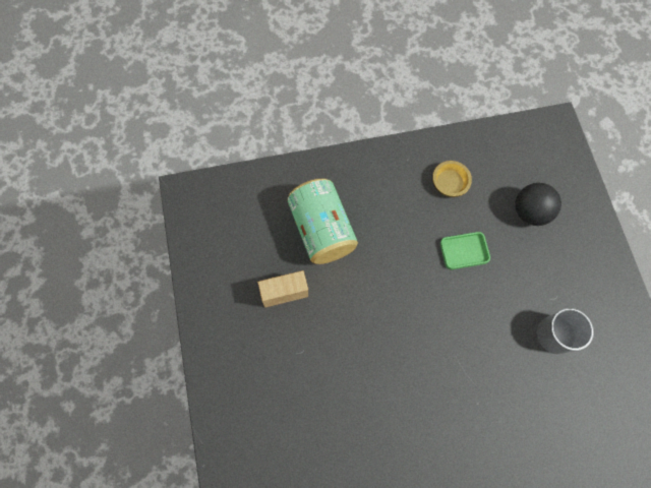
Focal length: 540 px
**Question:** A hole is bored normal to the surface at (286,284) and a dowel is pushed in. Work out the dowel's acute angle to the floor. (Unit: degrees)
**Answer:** 90°

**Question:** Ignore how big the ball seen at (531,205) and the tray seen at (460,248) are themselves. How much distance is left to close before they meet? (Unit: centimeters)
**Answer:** 6.1 cm

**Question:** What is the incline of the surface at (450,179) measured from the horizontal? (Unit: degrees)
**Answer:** 0°

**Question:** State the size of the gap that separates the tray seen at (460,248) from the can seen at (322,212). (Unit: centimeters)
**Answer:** 13.5 cm

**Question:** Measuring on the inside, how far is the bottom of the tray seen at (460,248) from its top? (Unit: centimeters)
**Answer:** 0.8 cm

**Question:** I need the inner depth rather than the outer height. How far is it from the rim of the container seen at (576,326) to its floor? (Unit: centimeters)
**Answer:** 5.3 cm

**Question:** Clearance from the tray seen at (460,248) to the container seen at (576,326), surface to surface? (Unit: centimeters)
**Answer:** 11.6 cm

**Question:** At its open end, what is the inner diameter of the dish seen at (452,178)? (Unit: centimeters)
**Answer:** 5.2 cm

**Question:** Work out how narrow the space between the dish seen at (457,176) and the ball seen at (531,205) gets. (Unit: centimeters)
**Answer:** 7.2 cm

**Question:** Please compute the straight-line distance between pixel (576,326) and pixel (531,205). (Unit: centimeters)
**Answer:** 18.9 cm

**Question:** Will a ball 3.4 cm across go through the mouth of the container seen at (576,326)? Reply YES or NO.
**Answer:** YES

